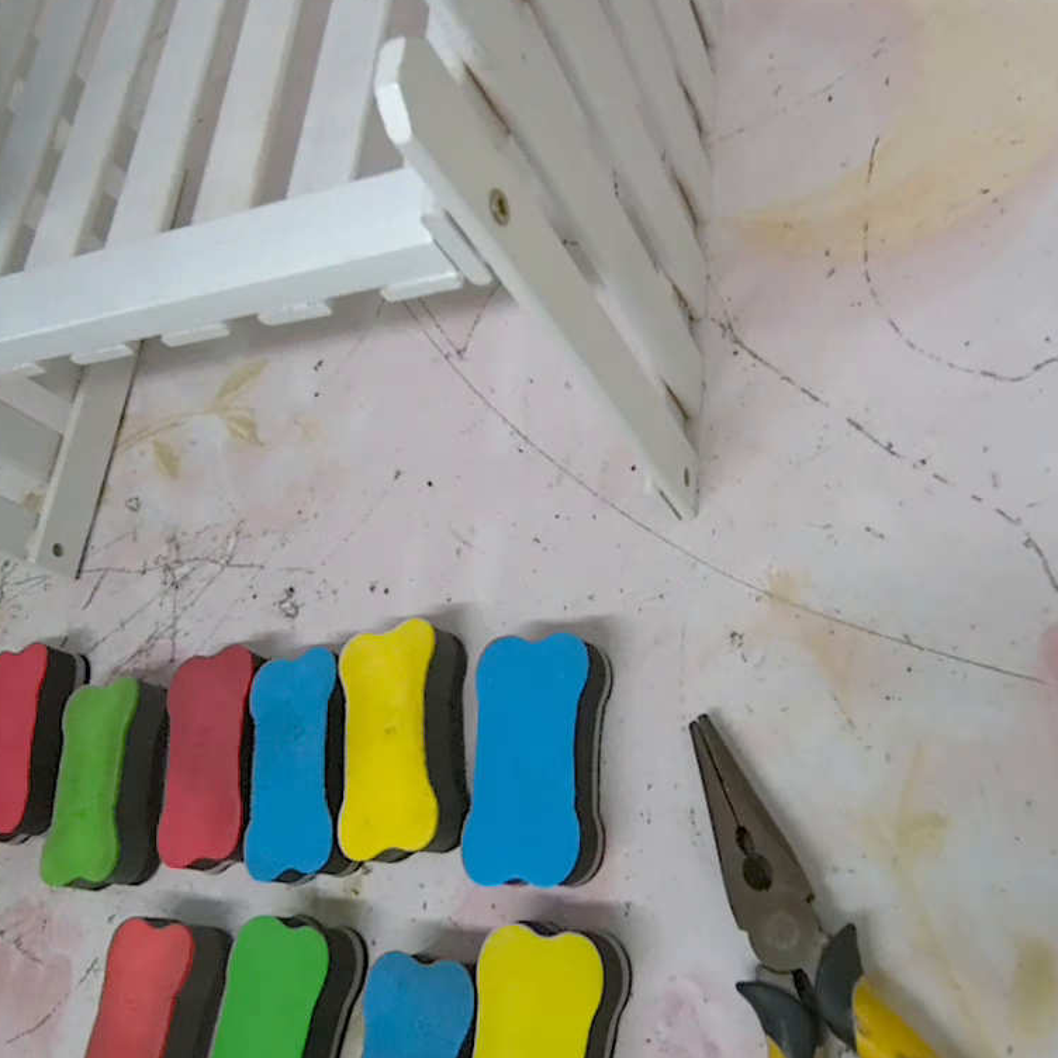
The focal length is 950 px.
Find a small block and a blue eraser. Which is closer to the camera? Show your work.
Small block: at (27, 684), depth ≈ 37.9 cm
Blue eraser: at (533, 836), depth ≈ 27.4 cm
Depths: 27.4 < 37.9
Closer: blue eraser
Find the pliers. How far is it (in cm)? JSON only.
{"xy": [833, 1001], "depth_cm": 23.4}
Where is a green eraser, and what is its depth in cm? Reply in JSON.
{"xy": [298, 965], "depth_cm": 29.1}
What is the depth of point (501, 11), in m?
0.197
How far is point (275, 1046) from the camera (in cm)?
28.5
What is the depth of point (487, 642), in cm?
32.5
